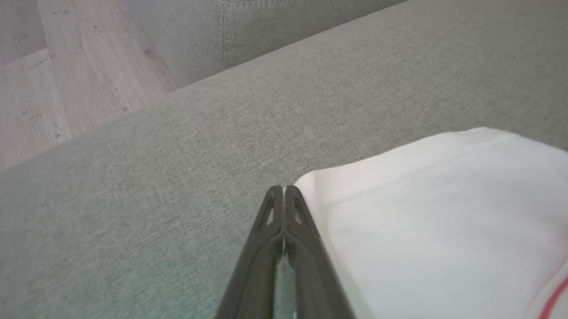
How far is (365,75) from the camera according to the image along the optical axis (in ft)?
0.527

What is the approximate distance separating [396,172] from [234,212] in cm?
8.3

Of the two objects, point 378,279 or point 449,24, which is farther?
point 449,24

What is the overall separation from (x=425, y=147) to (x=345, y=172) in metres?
0.046

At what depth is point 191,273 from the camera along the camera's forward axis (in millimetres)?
100

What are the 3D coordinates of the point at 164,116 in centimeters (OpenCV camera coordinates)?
(-7.6, -2.8, 15.7)

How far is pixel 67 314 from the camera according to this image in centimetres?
9.2

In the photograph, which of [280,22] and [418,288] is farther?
[280,22]

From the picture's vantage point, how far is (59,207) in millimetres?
121

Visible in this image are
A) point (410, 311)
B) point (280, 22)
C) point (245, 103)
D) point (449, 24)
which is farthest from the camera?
point (280, 22)

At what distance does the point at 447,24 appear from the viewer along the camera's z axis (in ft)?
0.633

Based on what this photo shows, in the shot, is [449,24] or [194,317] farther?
[449,24]

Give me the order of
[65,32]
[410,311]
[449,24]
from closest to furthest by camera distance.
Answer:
[410,311] < [449,24] < [65,32]

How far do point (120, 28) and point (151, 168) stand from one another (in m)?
0.812

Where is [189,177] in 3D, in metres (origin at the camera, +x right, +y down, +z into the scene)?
(-0.049, 0.009, 0.125)

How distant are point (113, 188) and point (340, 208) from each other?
0.118 m

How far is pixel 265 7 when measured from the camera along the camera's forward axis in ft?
0.885

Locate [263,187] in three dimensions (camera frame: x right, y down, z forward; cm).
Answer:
(-1.0, 1.4, 12.0)

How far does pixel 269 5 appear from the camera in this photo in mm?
270

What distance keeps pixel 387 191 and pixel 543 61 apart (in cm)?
16.8

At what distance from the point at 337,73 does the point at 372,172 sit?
0.248 ft

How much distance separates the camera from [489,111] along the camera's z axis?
0.143 meters

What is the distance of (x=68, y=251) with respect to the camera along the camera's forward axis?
0.107m
